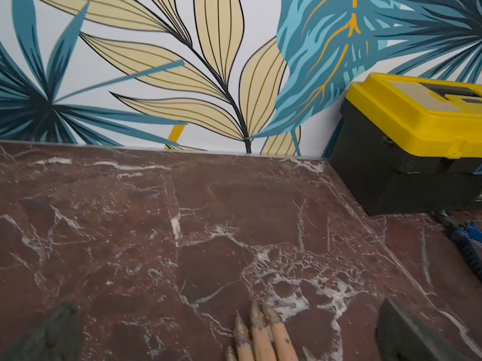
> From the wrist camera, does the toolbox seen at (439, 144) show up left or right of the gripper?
right
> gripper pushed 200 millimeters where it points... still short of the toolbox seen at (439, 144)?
yes
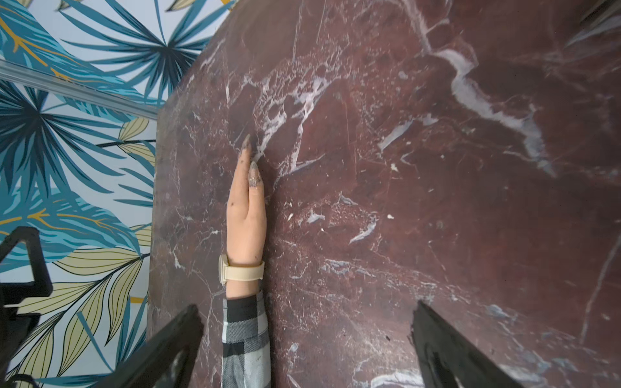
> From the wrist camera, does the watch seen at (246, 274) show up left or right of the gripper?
left
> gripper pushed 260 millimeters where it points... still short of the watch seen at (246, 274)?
no
